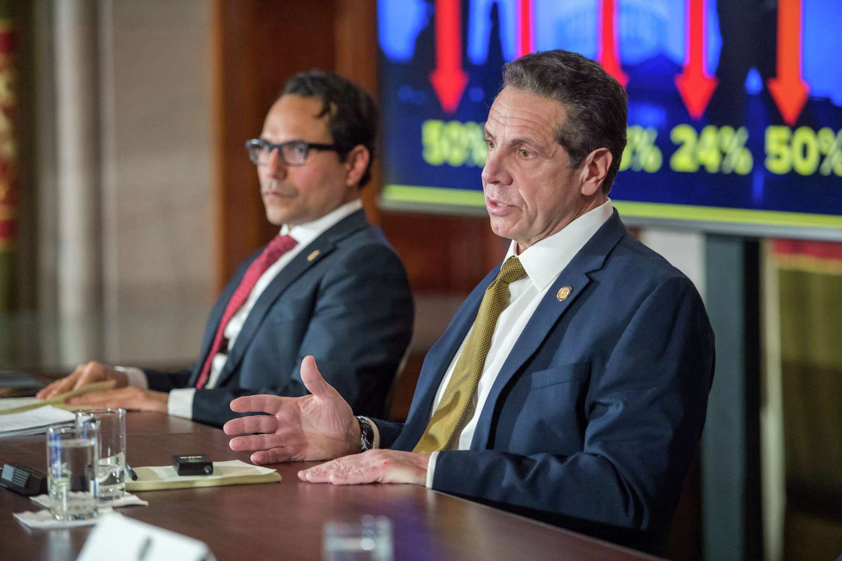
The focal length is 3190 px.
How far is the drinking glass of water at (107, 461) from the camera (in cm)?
316.7
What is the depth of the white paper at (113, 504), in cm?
314.9
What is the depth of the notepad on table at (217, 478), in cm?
322.7
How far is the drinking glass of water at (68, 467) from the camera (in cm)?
309.6
